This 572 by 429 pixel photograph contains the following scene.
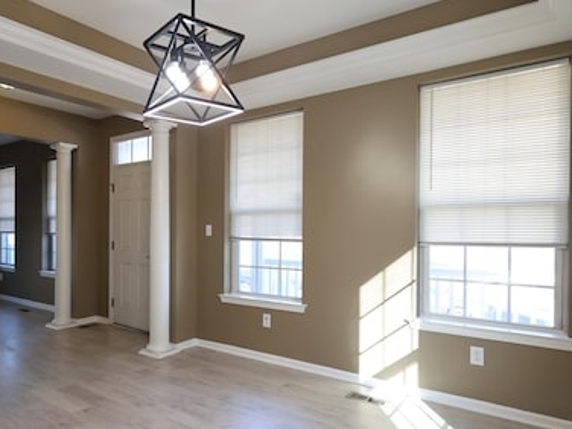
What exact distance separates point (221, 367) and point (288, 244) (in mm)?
1350

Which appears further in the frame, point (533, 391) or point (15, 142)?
point (15, 142)

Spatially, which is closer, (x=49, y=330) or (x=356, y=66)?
(x=356, y=66)

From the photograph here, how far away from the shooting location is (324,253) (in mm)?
4007

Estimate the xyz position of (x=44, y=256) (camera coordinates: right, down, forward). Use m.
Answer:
(-3.93, 0.68, 6.45)

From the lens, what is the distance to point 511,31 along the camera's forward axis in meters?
3.01

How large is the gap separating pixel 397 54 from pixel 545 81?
3.16 ft

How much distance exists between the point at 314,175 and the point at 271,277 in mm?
1117

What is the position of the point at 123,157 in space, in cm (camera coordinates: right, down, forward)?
(-217, -76, 550)

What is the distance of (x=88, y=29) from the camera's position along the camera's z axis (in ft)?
10.6

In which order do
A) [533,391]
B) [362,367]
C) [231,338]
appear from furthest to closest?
1. [231,338]
2. [362,367]
3. [533,391]

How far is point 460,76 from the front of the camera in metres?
3.51

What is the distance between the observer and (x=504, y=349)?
3.26 meters

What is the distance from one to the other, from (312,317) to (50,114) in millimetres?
4026

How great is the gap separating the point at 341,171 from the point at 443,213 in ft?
2.93

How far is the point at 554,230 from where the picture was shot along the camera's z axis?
3.20 meters

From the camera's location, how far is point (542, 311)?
3.26 m

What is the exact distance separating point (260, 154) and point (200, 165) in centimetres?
78

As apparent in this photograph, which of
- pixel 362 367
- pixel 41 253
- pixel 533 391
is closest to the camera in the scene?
pixel 533 391

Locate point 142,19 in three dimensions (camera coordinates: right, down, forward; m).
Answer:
(-1.10, -1.47, 3.20)

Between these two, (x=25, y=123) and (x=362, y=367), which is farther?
(x=25, y=123)

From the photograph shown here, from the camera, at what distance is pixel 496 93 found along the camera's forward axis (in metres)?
3.41

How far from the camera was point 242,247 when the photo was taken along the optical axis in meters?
4.55
